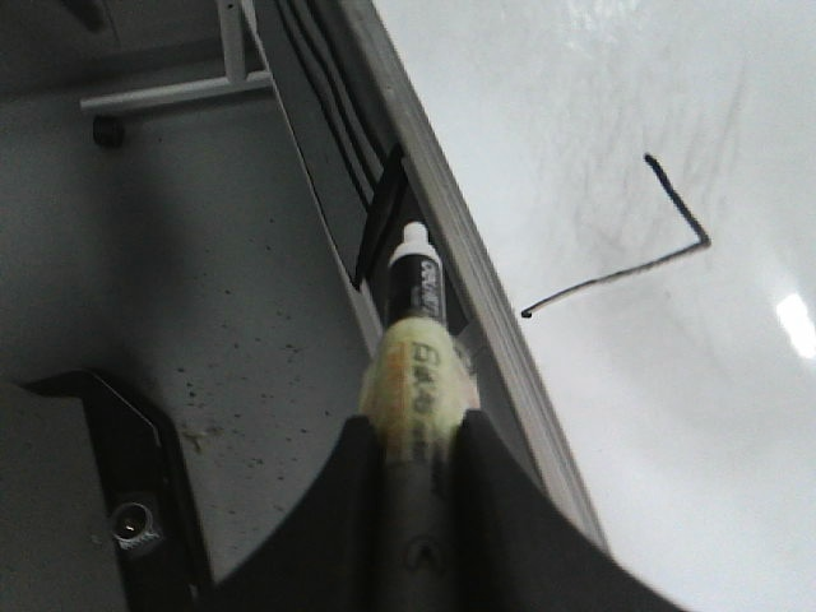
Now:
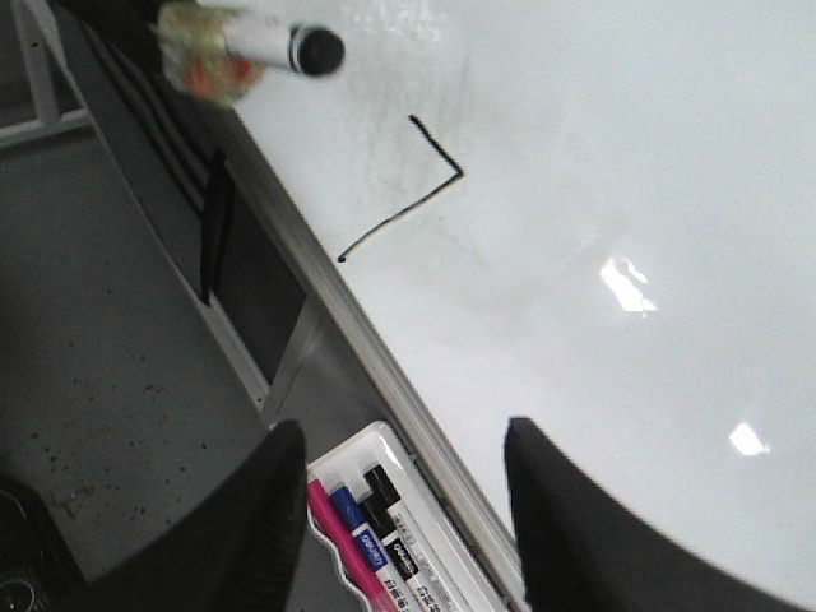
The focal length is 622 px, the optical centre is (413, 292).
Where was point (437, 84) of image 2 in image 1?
[695, 122]
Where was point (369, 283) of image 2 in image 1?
[553, 349]
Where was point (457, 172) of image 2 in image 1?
[700, 240]
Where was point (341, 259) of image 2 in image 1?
[525, 314]
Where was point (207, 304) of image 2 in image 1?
[357, 288]
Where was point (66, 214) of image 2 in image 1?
[239, 165]
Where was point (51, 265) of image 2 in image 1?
[219, 212]
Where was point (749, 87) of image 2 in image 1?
out of view
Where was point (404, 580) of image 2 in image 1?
out of view
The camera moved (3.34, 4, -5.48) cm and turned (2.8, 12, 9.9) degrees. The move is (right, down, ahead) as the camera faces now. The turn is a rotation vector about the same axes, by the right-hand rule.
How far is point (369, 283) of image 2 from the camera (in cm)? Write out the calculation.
Same point in image 1: (553, 349)
Lens distortion: small
With the camera's turn undone = (553, 349) rotated by (-2.8, -12, -9.9) degrees = (431, 365)
Disparity in y = 365 - 283 = 82 px
Pixels from centre = 365 - 292 = 73 px
Depth = (focal length * move down - pixels from centre * move ahead) / disparity = (622 * 4 - 73 * (-5.48)) / 82 = (2488 - (-400.04)) / 82 = 2888.04 / 82 = 35.2 cm
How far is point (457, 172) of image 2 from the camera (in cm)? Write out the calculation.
Same point in image 1: (700, 240)
Lens distortion: small
With the camera's turn undone = (700, 240) rotated by (-2.8, -12, -9.9) degrees = (544, 239)
Disparity in x = 544 - 457 = 87 px
Pixels from centre = 544 - 413 = 131 px
Depth = (focal length * move right - pixels from centre * move ahead) / disparity = (622 * 3.34 - 131 * (-5.48)) / 87 = (2077.48 - (-717.88)) / 87 = 2795.36 / 87 = 32.1 cm
